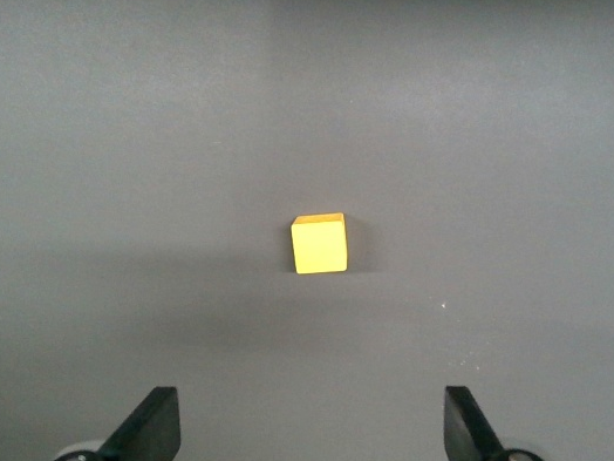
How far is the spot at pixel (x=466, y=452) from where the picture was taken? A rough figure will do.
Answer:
~116 mm
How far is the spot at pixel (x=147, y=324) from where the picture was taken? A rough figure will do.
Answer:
~530 mm
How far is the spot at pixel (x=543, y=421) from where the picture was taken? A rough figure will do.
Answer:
~504 mm
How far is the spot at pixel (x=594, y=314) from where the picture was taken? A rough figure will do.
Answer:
~475 mm
